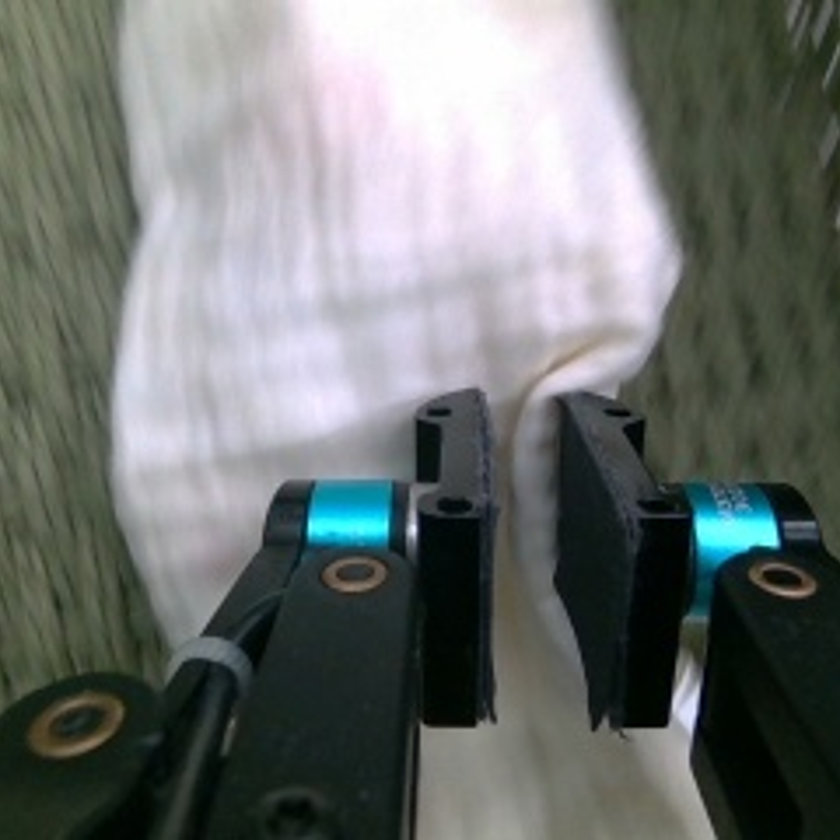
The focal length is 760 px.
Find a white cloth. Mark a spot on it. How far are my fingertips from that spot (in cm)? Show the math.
Where the fingertips would meet: pixel (513, 470), depth ≈ 11.4 cm
White cloth: pixel (407, 239), depth ≈ 11.1 cm
Ahead = object depth - fingertip depth = 11.1 - 11.4 = -0.3 cm
Right of the fingertips ≈ -1.6 cm
Down from the fingertips ≈ -3.4 cm
Distance = √(ahead² + right² + down²) = √((-0.3)² + (-1.6)² + (-3.4)²) = 3.8 cm
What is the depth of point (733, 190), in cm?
14.3
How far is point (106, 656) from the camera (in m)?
0.123
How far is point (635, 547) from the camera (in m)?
0.078
